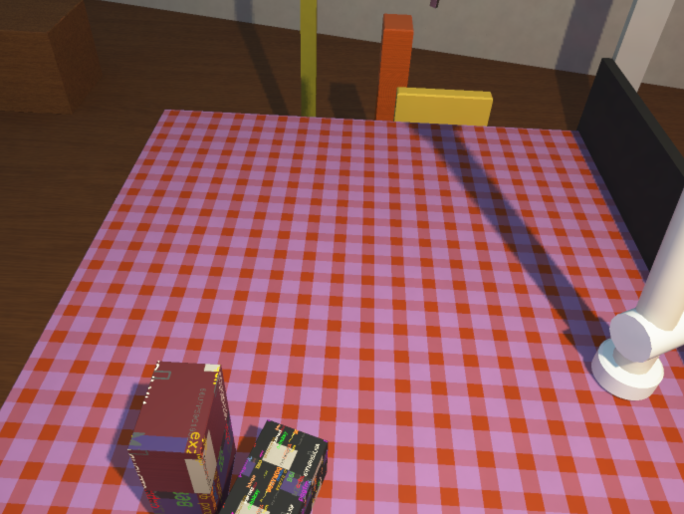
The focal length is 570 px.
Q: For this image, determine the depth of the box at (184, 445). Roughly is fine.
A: It's about 19 inches away.
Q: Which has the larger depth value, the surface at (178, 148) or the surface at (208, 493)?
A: Looks like the surface at (178, 148).
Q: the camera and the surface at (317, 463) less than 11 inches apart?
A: no
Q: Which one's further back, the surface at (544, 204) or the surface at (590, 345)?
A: The more distant is the surface at (544, 204).
